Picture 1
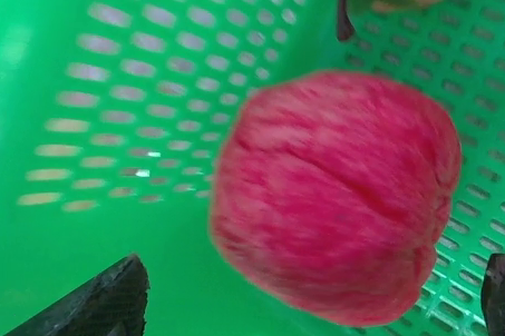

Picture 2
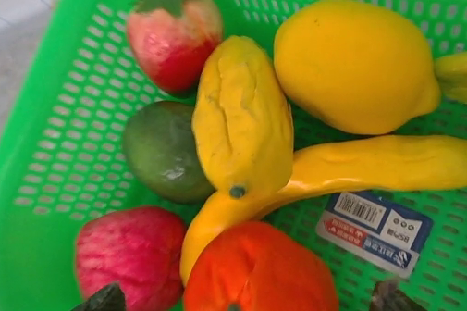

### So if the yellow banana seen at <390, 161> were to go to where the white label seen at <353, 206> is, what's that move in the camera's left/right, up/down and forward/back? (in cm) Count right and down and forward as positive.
[-1, +2, +3]

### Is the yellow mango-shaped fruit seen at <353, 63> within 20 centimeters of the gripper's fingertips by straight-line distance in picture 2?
yes

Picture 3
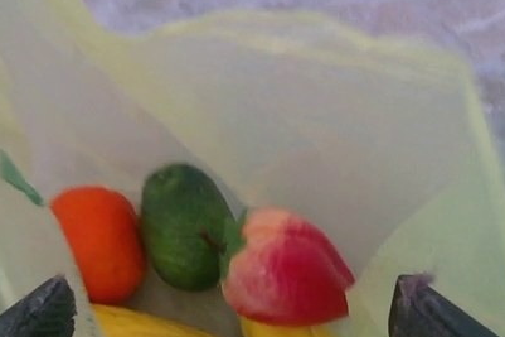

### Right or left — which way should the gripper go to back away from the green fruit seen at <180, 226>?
right

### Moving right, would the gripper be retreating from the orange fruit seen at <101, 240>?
yes

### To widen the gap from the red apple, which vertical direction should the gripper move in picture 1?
down

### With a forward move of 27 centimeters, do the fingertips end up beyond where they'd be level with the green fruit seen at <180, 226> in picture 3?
yes

